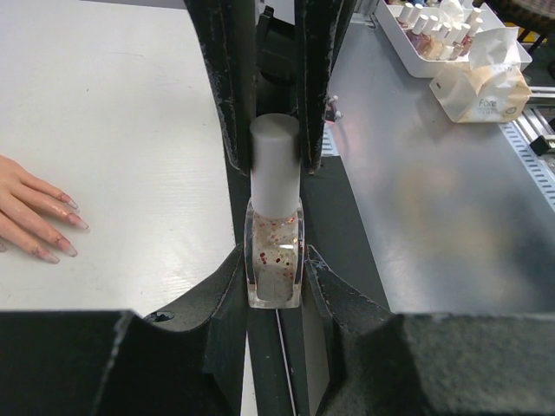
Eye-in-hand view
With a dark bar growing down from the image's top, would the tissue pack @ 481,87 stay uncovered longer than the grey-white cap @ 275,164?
No
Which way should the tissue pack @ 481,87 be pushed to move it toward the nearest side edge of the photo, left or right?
Right
